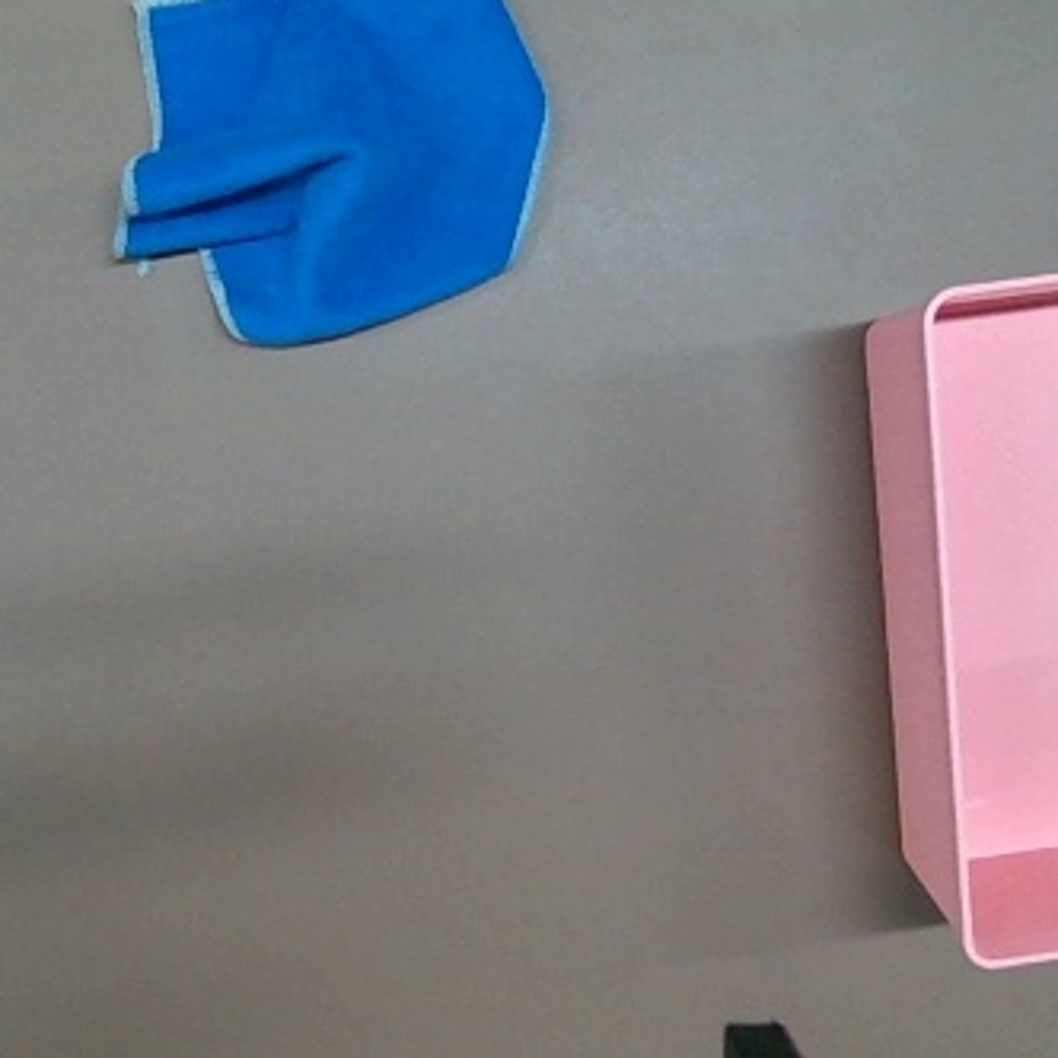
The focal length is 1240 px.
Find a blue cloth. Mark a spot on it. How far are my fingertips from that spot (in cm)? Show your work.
Where the fingertips would meet: pixel (366, 1046), depth ≈ 16.4 cm
Blue cloth: pixel (345, 106), depth ≈ 59.8 cm
Ahead = object depth − fingertip depth = 59.8 − 16.4 = 43.4 cm
Right of the fingertips ≈ -3.9 cm
Down from the fingertips ≈ -29.9 cm
Straight-line distance = √(ahead² + right² + down²) = √(43.4² + (-3.9)² + (-29.9)²) = 52.8 cm
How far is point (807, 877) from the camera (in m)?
0.68
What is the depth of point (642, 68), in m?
0.61
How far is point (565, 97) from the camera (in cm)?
60.9
